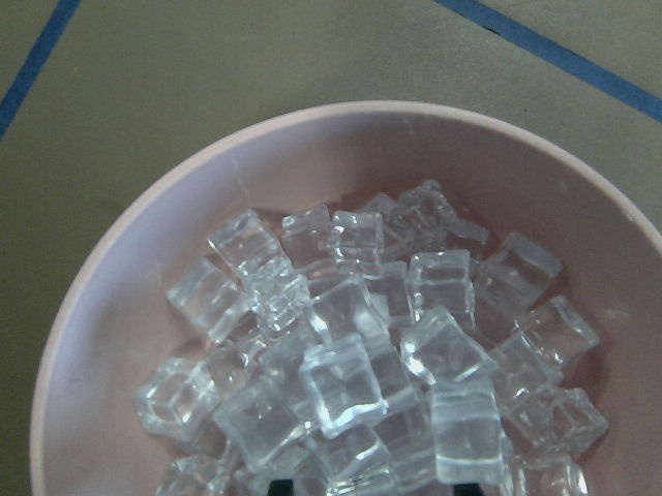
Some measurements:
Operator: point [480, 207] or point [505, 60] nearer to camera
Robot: point [480, 207]
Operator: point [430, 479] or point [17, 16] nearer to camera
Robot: point [430, 479]
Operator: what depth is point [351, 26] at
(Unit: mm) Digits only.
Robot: 238
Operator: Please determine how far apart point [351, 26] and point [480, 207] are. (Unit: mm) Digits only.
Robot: 119
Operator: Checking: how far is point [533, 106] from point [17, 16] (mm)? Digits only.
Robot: 263
